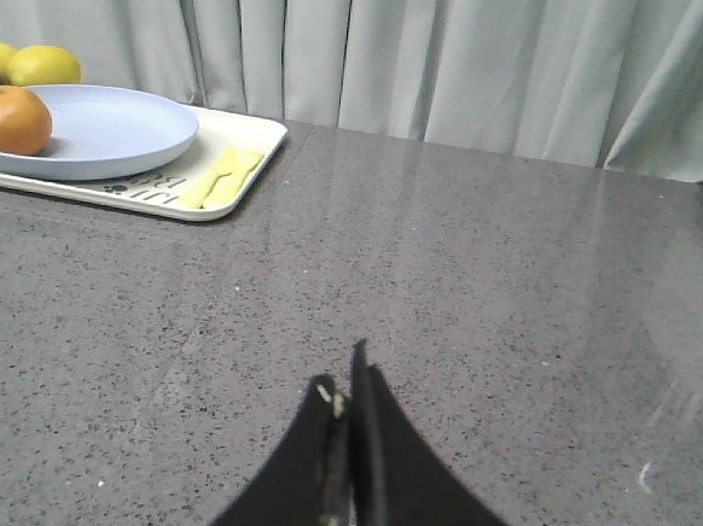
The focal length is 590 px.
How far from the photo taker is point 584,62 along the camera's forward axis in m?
0.687

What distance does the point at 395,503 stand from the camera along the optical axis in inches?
2.82

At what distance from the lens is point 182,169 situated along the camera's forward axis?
576 mm

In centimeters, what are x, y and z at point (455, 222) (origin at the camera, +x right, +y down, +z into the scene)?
(9.8, -3.8, 56.1)

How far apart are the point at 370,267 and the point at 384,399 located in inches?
14.52

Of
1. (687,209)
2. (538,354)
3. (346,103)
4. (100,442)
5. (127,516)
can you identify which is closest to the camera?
(127,516)

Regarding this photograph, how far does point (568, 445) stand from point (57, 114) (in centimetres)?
60.3

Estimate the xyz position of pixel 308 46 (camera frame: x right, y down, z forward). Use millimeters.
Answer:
(-52, -263, 718)

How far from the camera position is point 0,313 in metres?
0.358

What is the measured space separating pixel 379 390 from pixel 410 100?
0.675m

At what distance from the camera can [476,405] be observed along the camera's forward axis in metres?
0.347

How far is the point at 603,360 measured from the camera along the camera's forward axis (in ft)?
1.324

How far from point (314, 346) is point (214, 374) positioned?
6.6 cm

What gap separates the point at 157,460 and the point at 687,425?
0.299 metres

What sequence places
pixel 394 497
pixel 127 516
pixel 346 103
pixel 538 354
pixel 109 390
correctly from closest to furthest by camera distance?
pixel 394 497, pixel 127 516, pixel 109 390, pixel 538 354, pixel 346 103

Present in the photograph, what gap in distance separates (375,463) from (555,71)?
71.2cm

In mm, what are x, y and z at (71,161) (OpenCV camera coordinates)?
(-227, -83, 480)

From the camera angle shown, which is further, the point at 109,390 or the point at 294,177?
the point at 294,177

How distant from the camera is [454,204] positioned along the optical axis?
0.597 metres

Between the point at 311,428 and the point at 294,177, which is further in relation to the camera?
the point at 294,177

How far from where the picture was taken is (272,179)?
0.594 meters

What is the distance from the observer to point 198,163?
59.4 centimetres

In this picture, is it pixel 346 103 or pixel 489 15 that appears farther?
pixel 346 103
